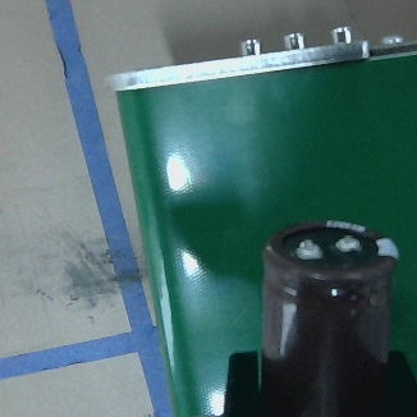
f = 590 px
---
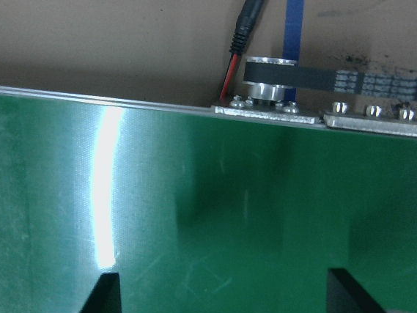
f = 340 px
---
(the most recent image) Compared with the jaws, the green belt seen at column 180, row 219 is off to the left.
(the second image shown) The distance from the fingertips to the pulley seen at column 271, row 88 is 3.8 in.
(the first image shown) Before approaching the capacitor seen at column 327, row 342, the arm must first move 0.0 in right and 0.9 in up.
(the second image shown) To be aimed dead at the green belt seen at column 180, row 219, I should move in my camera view up.
